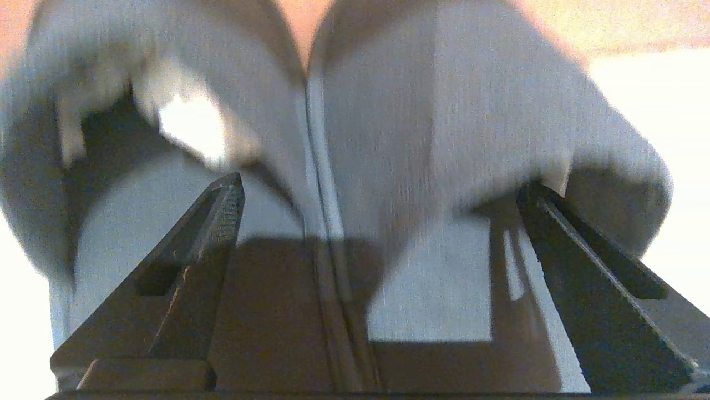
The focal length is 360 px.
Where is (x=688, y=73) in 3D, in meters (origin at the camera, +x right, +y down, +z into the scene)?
(0.177, -0.067, 0.187)

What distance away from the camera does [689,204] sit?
15.4cm

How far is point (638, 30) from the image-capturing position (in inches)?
7.65

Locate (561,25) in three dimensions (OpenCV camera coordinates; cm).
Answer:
(11.1, -9.4, 18.9)

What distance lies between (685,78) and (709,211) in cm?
7.9

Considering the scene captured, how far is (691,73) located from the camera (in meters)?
0.187

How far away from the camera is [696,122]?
6.86 inches

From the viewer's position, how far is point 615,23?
0.195 m

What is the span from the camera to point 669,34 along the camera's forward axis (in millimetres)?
195

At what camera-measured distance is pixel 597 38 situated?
19.0cm

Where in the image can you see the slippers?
[355,111]

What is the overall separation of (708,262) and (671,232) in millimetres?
16

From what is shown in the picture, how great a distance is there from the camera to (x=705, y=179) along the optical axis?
6.28 inches
